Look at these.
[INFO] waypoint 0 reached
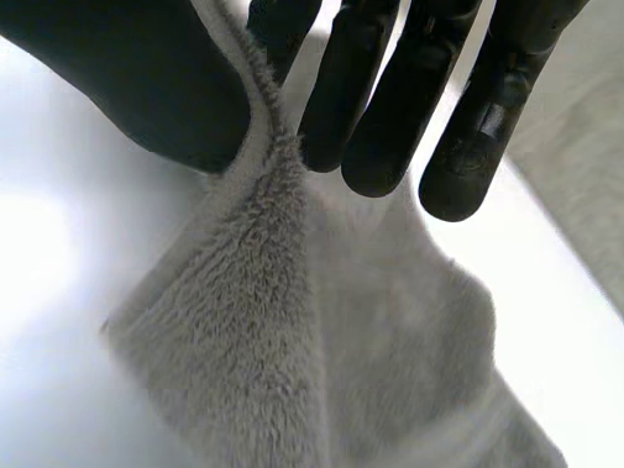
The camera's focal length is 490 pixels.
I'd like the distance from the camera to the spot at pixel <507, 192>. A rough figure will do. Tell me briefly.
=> Looks like 65cm.
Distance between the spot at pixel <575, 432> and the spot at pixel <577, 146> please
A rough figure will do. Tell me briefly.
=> They're about 39cm apart.
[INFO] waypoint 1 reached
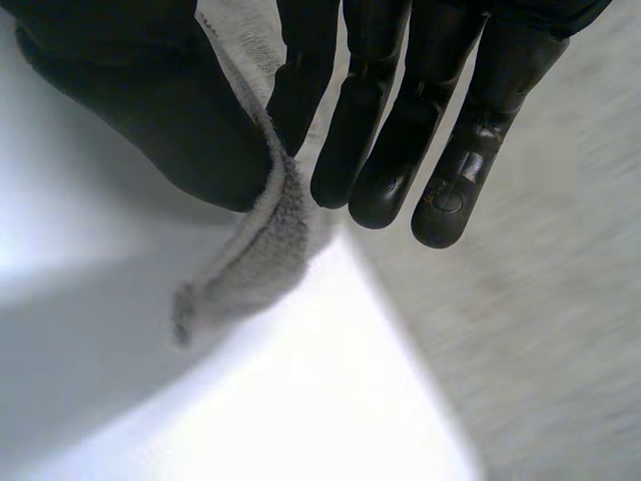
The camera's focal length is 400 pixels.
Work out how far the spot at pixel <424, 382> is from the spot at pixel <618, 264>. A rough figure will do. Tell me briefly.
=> Roughly 31cm in a straight line.
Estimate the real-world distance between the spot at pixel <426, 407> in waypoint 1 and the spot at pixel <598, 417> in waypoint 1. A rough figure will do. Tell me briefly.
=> Estimated: 23cm.
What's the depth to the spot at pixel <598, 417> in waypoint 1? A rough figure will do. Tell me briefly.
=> About 53cm from the camera.
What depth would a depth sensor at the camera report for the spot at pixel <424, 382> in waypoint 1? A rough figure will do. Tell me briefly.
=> Close to 62cm.
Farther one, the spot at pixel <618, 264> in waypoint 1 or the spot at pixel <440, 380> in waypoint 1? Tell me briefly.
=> The spot at pixel <440, 380> in waypoint 1 is farther.
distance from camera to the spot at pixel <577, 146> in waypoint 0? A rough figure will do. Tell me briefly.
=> Approximately 66cm.
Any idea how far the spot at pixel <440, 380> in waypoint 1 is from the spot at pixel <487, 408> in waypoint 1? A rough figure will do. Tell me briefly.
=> Looks like 8cm.
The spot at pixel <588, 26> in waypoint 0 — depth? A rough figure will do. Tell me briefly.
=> Estimated at 63cm.
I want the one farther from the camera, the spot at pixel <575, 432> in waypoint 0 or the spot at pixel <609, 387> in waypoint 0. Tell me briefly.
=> I think the spot at pixel <609, 387> in waypoint 0.
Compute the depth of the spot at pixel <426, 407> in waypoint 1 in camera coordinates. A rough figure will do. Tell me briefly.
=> 58cm, roughly.
